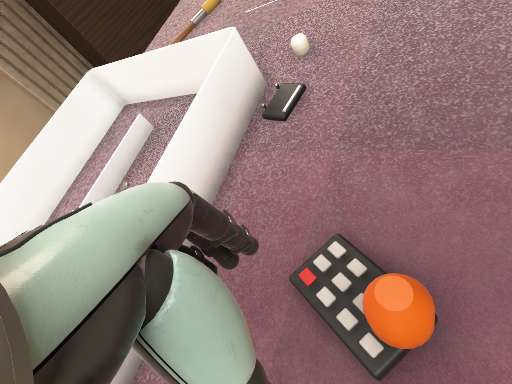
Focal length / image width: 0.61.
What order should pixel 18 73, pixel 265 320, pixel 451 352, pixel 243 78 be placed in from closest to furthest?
pixel 451 352 → pixel 265 320 → pixel 243 78 → pixel 18 73

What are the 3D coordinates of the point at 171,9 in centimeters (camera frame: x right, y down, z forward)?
(-73.7, -159.2, 278.2)

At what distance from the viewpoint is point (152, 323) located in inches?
3.18

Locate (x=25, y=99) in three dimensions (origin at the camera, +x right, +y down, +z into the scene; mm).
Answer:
(-1646, -661, 2277)

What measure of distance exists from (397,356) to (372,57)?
437mm

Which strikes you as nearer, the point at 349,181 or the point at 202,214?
the point at 202,214

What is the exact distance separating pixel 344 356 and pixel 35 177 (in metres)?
0.740

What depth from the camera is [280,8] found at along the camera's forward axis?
755 mm

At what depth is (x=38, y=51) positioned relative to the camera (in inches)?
85.05

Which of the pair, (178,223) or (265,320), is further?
(265,320)

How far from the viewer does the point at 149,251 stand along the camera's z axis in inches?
3.50

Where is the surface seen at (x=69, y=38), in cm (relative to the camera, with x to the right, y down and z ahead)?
(-132.4, -109.0, 226.4)

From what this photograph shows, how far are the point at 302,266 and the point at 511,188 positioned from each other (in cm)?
22.5

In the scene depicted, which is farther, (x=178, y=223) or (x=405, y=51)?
(x=405, y=51)

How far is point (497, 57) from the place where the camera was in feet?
1.331

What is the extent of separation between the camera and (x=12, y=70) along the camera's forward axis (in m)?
2.048

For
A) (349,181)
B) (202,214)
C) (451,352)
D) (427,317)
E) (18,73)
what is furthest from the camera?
(18,73)

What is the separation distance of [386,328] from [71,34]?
2689mm

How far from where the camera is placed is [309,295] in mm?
339

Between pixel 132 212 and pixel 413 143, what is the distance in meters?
0.389

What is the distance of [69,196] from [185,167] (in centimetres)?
45.4

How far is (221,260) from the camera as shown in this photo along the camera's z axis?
0.214m

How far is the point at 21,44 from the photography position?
6.794ft
